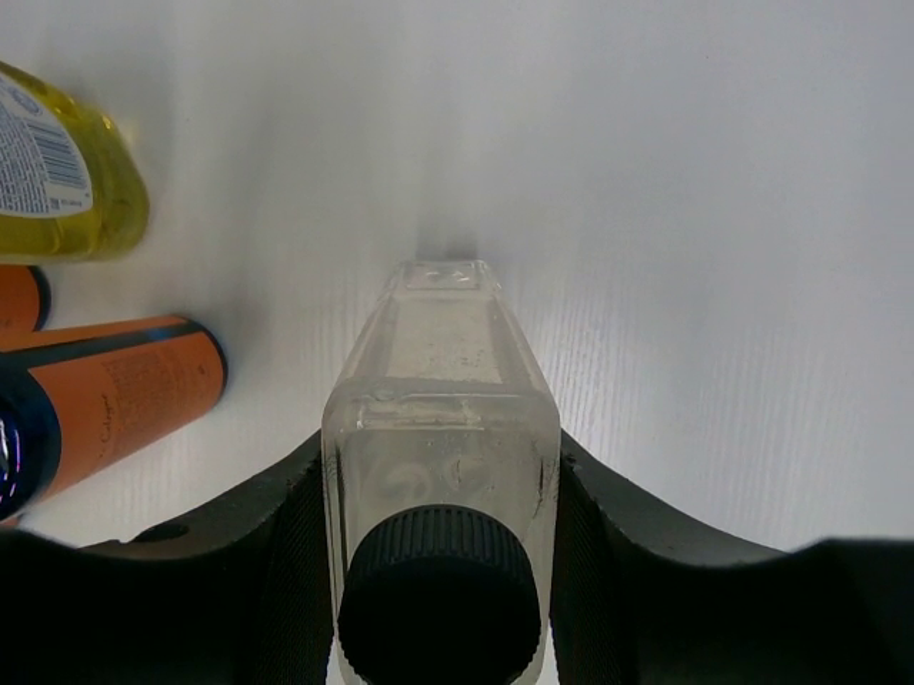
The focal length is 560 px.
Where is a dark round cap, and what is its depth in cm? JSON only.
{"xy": [439, 607], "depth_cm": 8.2}
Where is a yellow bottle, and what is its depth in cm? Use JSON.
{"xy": [74, 200], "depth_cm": 22.9}
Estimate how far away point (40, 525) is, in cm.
30.4
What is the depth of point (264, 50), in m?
0.271
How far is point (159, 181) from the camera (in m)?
0.279
